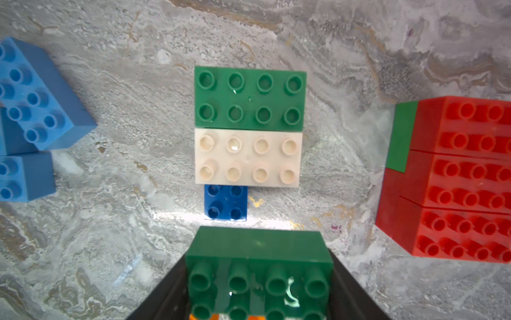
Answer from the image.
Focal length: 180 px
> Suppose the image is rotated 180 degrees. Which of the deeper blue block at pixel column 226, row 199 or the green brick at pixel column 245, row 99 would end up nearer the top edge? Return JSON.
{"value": "the deeper blue block"}
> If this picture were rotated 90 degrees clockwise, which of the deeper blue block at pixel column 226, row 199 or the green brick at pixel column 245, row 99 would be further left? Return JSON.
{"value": "the deeper blue block"}
